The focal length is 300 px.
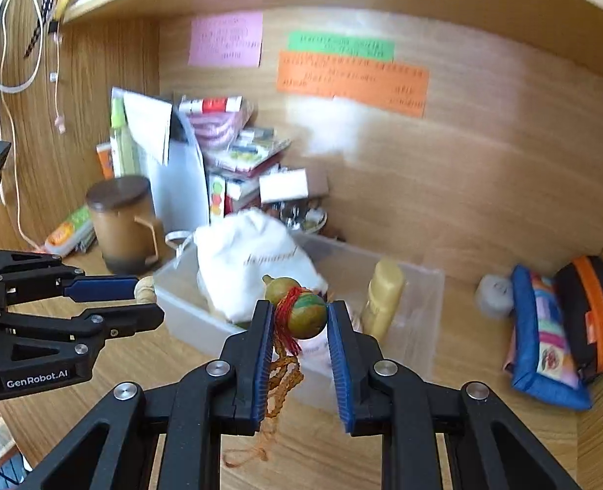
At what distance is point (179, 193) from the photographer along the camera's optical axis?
40.3 centimetres

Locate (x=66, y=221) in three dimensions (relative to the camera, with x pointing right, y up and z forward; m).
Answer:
(-0.379, 0.035, 0.381)

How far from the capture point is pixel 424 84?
1.007ft

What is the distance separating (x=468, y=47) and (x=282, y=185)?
0.968 ft

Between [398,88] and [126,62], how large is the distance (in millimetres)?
440

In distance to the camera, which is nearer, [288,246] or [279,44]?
[288,246]

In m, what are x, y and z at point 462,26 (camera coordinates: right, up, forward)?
(0.186, 0.248, 0.244)

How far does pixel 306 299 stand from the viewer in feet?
0.401

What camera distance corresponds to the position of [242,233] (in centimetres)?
27.0

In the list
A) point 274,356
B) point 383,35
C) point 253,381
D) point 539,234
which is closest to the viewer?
point 253,381

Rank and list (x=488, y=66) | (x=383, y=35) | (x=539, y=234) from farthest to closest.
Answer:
(x=539, y=234), (x=383, y=35), (x=488, y=66)

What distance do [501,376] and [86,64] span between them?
70.9 centimetres

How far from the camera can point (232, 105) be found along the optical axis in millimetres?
383

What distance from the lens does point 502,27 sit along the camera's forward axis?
197 mm

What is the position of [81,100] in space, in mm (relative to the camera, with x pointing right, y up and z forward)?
(-344, 225, 342)

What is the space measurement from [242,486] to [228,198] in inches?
13.01

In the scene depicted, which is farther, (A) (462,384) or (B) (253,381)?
(A) (462,384)

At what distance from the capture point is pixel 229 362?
83mm

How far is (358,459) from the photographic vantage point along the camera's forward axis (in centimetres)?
20.5

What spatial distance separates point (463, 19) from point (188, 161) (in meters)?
0.372

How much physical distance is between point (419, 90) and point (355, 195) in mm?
175

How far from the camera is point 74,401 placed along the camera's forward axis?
203 millimetres

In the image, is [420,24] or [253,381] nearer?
[253,381]
